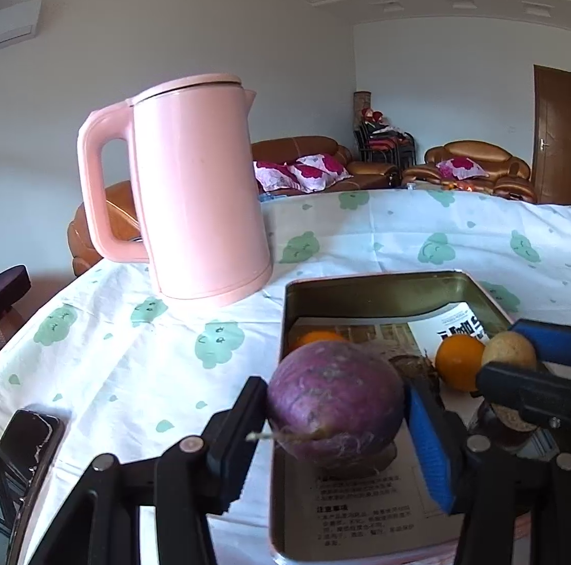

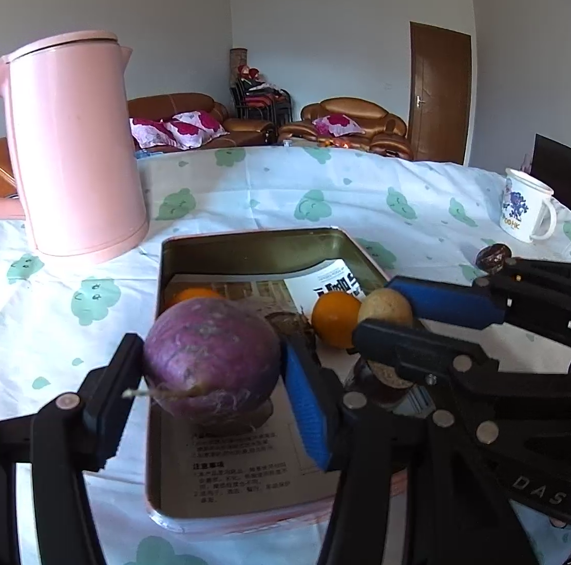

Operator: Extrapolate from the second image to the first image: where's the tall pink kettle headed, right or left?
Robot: Right
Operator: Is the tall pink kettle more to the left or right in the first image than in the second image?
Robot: Right
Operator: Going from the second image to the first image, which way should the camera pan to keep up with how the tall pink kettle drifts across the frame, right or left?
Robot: Right
